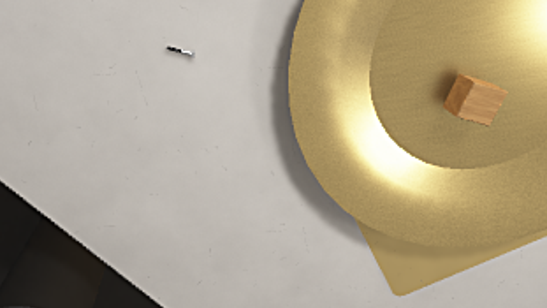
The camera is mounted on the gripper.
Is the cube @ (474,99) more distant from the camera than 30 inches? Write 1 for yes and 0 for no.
0
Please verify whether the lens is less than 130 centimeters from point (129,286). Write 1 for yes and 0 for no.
1
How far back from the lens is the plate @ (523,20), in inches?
That's 14.9 inches.
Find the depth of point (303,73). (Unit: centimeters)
The camera is 35.9 centimeters from point (303,73).
